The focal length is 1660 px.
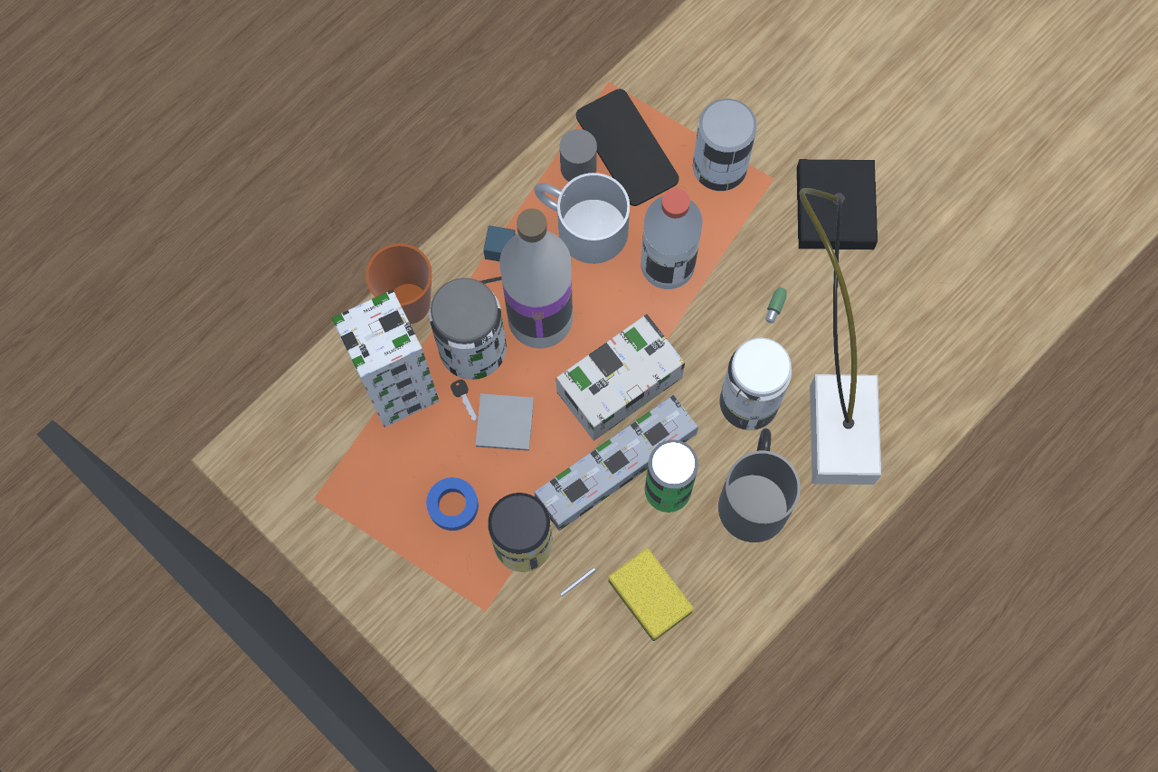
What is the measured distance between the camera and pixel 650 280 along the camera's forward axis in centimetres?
194.6

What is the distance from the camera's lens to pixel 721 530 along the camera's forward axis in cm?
187.4

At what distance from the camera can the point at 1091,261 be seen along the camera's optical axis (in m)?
1.959

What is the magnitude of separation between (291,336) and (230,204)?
0.859 feet

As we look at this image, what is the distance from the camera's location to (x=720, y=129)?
1.876 m

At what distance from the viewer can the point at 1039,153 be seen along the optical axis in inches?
78.65

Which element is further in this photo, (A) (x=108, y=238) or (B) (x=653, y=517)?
(A) (x=108, y=238)

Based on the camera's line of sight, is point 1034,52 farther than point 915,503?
No

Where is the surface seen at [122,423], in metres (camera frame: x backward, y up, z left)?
(-2.709, -0.061, 0.744)

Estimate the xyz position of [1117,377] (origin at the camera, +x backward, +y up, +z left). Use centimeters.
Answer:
(-271.9, 1.4, -88.2)

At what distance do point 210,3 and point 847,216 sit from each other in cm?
144.9

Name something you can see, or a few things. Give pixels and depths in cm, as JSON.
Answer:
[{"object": "jar", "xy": [755, 383], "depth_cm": 176.4}, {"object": "bottle", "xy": [536, 283], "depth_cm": 174.0}]

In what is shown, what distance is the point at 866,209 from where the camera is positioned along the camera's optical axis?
1.947 meters

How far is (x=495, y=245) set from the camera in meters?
1.936

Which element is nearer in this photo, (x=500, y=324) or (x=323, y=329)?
(x=500, y=324)

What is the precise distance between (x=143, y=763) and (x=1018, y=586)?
1393 millimetres

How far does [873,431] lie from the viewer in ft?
6.070

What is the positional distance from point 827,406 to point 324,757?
3.658 feet
